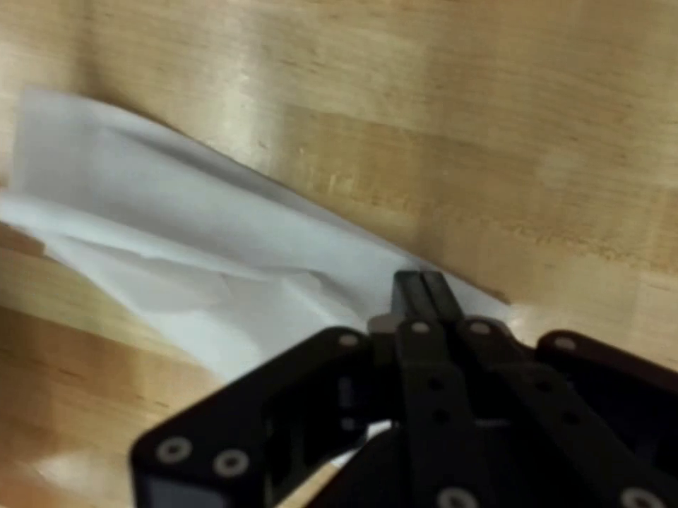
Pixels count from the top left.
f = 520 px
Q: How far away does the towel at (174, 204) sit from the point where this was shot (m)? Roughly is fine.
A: The camera is 0.18 metres from the towel at (174, 204).
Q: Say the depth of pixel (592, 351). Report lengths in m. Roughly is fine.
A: It's 0.12 metres away.
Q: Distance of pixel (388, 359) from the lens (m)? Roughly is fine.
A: Approximately 0.12 metres.
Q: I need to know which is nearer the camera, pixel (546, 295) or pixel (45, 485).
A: Should be pixel (546, 295).
